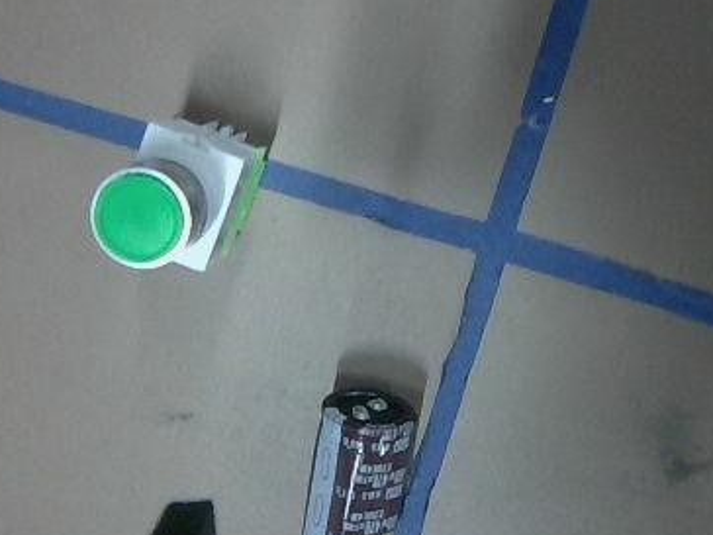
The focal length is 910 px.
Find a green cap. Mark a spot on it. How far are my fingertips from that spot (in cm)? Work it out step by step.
Where the fingertips would meet: pixel (484, 516), depth ≈ 16.0 cm
Green cap: pixel (138, 212), depth ≈ 23.8 cm
Ahead = object depth − fingertip depth = 23.8 − 16.0 = 7.8 cm
Right of the fingertips ≈ -8.5 cm
Down from the fingertips ≈ -5.2 cm
Straight-line distance = √(ahead² + right² + down²) = √(7.8² + (-8.5)² + (-5.2)²) = 12.7 cm
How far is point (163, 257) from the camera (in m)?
0.240
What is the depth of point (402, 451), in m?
0.285
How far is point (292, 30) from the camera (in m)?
0.287
